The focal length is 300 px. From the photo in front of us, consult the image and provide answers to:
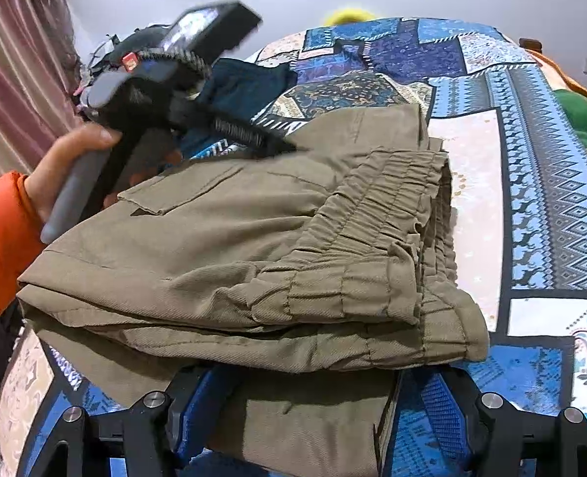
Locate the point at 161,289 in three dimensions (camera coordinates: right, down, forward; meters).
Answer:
(-0.044, 0.016, 0.094)

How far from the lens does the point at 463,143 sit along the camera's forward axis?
27.7cm

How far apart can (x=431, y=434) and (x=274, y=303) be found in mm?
84

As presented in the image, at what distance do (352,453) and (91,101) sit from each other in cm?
25.4

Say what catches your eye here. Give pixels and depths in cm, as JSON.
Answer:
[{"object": "patterned bedspread", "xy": [551, 194], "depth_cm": 16.1}, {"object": "navy garment", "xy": [241, 86], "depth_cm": 54.1}]

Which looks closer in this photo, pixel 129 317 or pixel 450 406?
pixel 450 406

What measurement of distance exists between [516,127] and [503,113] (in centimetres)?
4.1

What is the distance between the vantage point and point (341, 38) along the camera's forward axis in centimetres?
61.7

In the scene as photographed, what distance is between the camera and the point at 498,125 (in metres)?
0.27

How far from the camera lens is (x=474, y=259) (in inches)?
6.65

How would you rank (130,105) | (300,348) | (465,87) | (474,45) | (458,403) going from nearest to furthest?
1. (458,403)
2. (300,348)
3. (130,105)
4. (465,87)
5. (474,45)

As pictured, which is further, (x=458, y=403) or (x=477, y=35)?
(x=477, y=35)

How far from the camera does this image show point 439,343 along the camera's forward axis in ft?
0.26

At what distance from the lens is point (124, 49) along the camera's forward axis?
1.32 m

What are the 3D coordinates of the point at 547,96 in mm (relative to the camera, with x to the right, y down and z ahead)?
(305, -188, 246)

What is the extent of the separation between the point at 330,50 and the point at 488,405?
75.7 cm

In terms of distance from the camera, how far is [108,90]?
14.9cm

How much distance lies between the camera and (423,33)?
492 millimetres
